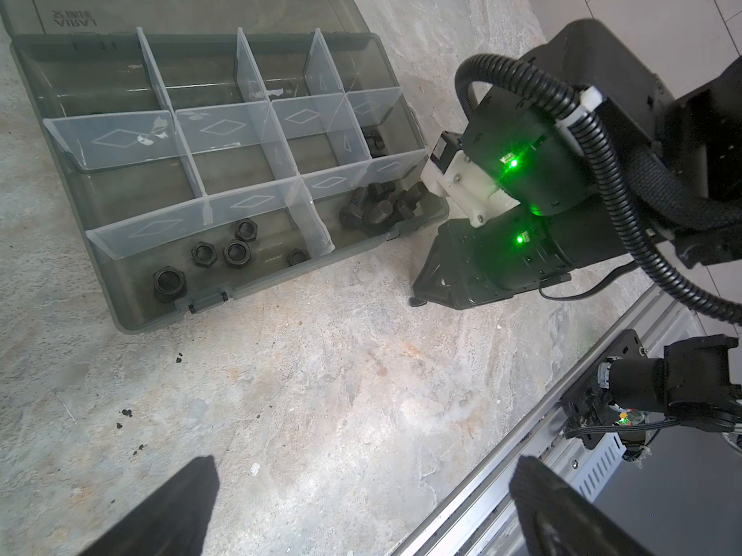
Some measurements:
[request] What translation, sideways and vertical only, points the jaws at the lid @ x=41, y=11 in millimetres?
[reply] 245 millimetres to the left, then 154 millimetres up
[request] How far must I push the gripper forward so the fingertips line up with the hex nut @ x=168, y=277 in millimetres?
[reply] 163 millimetres
[request] The lid @ x=41, y=11: how far in front of the fingers, along the direction the hand points in millimetres?
[reply] 238 millimetres
